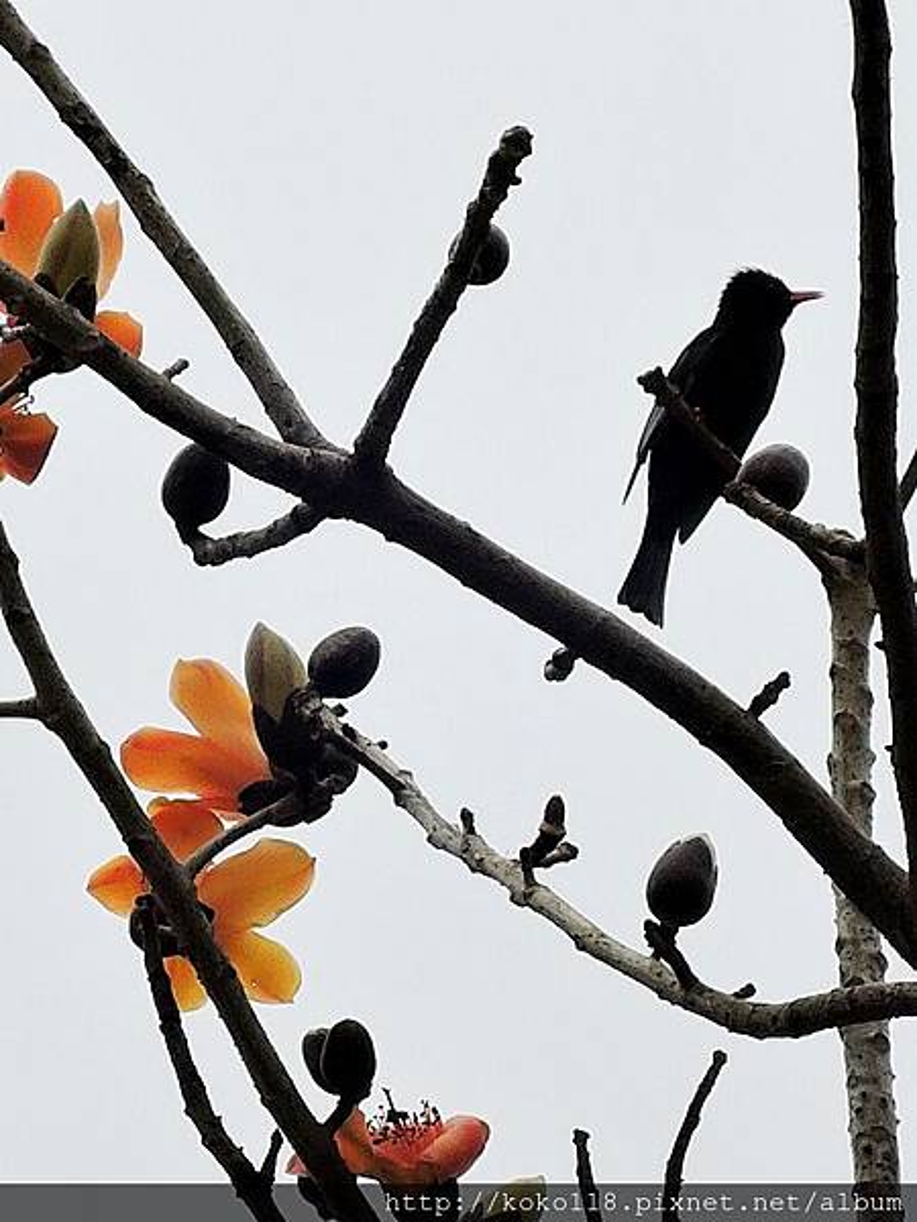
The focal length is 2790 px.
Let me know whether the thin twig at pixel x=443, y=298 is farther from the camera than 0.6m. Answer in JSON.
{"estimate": true}
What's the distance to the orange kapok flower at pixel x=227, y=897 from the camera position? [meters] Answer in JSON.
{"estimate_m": 1.56}
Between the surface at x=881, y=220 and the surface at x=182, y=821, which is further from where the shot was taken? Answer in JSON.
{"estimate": "surface at x=182, y=821"}
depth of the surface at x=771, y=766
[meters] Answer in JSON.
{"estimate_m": 1.47}
